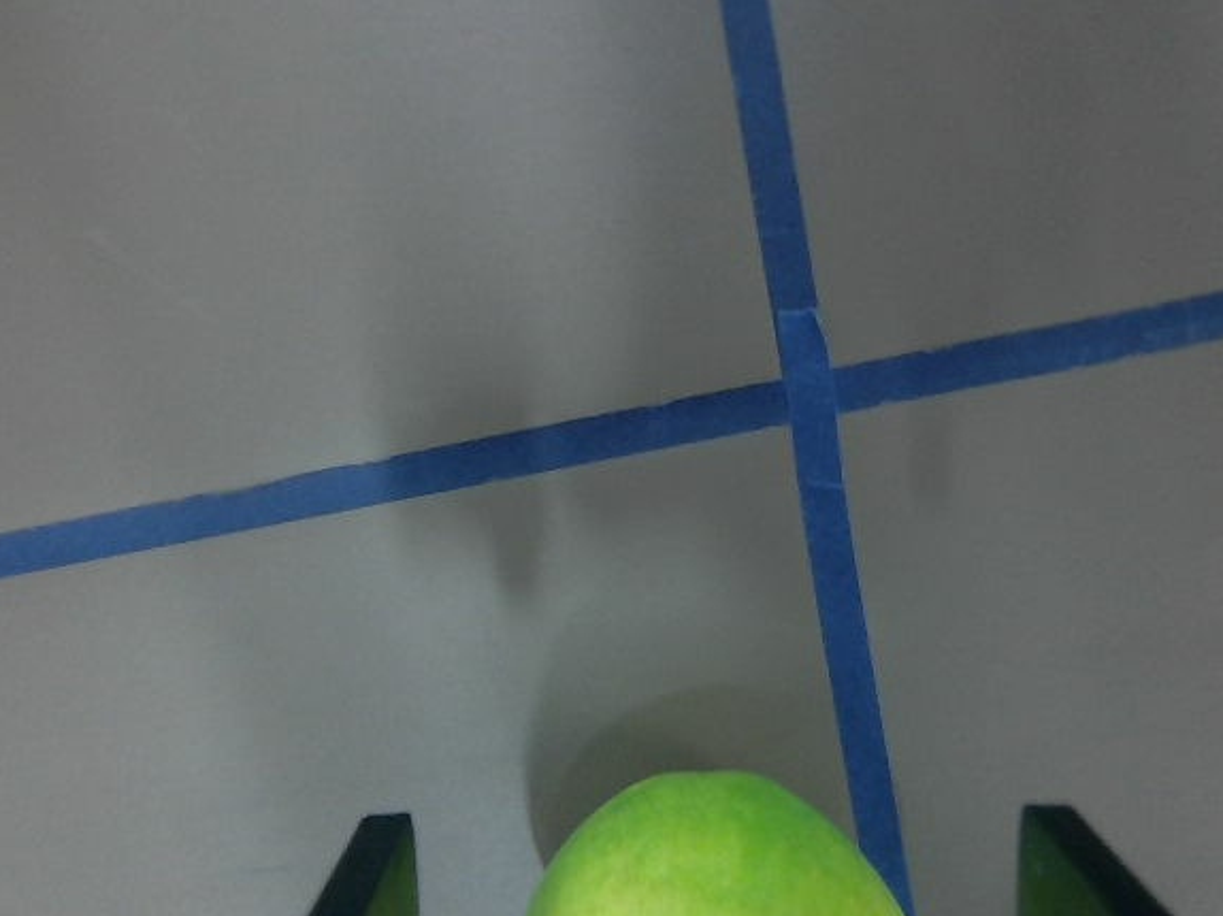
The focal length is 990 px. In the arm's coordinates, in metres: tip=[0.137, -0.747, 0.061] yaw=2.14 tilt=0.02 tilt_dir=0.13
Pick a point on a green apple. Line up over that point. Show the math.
Green apple: pixel (706, 876)
Where the gripper would land: (693, 691)
Offset right in the image ≈ 0.000 m
Offset up in the image ≈ -0.018 m
Image right, in the arm's axes = (cos(yaw), sin(yaw)) = (cos(2.14), sin(2.14)) = (-0.539, 0.842)
Image up, in the arm's axes = (-sin(yaw), cos(yaw)) = (-0.842, -0.539)
Move = offset right * image right + offset up * image up = 0.000 * (-0.539, 0.842) + (-0.018) * (-0.842, -0.539) = (0.015, 0.010) m
Goal = tip + move = (0.137, -0.747) + (0.015, 0.010) = (0.152, -0.737) m
Length of the move = sqrt(0.015^2 + 0.010^2) = 0.018 m
Lined up before moving (within 0.02 m)? 0.018 < 0.02, so yes
